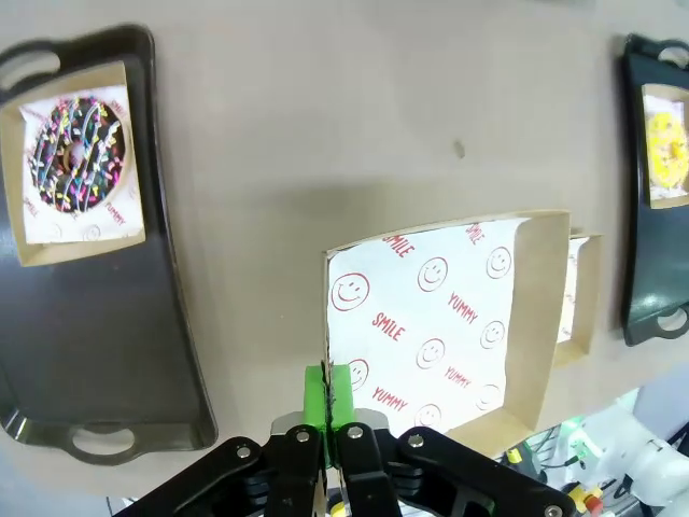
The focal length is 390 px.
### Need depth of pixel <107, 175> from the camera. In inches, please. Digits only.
9.8

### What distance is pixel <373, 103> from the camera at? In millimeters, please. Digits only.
307

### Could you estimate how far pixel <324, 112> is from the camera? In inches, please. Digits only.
11.9

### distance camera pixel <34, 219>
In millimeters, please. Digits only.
267

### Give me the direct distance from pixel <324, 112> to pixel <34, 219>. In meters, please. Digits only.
0.274

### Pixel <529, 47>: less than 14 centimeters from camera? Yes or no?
No

